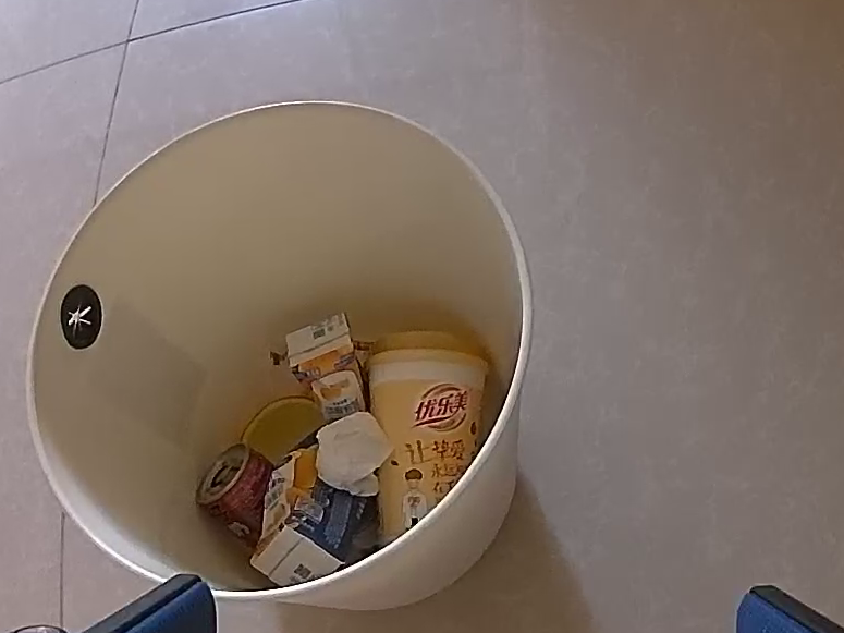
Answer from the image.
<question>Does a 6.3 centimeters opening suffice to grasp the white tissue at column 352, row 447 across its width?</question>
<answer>Yes.</answer>
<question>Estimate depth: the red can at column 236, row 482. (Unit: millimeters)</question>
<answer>463</answer>
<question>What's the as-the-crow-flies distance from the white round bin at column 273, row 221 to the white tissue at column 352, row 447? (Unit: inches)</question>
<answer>5.5</answer>
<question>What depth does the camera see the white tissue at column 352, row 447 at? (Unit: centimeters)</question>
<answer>47.3</answer>
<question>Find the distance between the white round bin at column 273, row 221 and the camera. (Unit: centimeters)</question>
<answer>45.2</answer>
